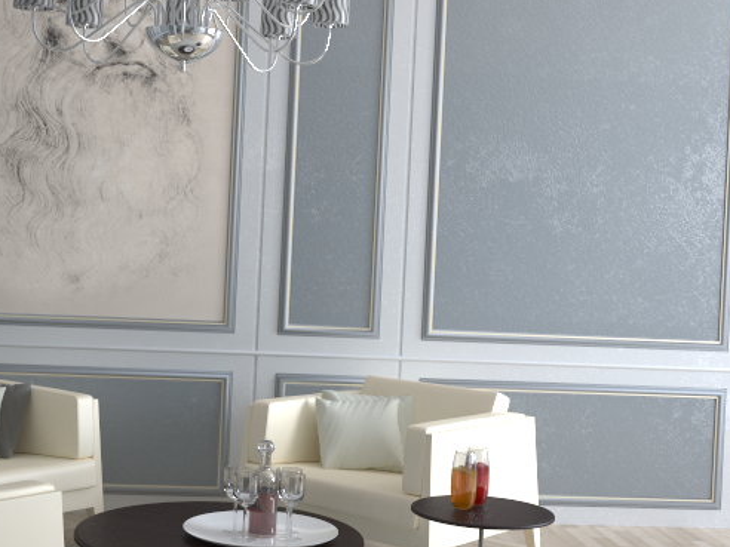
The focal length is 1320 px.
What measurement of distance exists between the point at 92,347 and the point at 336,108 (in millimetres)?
1367

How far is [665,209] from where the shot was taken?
5520 mm

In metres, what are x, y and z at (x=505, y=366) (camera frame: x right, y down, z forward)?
(0.57, 0.38, 5.45)

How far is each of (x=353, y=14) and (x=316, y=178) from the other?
2.24 feet

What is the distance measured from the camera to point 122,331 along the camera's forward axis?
5.21m

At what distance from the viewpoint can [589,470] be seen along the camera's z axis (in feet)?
18.1

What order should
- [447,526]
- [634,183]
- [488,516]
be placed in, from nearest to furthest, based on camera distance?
[488,516], [447,526], [634,183]

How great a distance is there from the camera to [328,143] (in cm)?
530

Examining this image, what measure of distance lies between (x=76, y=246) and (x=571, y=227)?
202cm

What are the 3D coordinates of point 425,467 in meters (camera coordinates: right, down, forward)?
(0.19, 0.62, 4.24)

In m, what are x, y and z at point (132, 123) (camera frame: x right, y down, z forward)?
(-0.93, -0.60, 5.19)

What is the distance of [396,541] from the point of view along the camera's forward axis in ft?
14.0

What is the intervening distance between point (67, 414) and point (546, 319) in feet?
6.64

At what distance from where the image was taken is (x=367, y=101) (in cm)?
532

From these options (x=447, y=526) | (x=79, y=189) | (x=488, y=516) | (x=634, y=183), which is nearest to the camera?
(x=488, y=516)

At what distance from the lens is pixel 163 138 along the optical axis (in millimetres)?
5204

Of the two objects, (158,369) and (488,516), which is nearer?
(488,516)

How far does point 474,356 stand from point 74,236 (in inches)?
66.5

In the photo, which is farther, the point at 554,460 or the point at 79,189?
the point at 554,460

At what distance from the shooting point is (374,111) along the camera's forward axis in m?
5.33

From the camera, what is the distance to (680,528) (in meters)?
5.57

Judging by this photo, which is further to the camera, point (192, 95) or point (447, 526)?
point (192, 95)

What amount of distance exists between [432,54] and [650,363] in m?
1.57
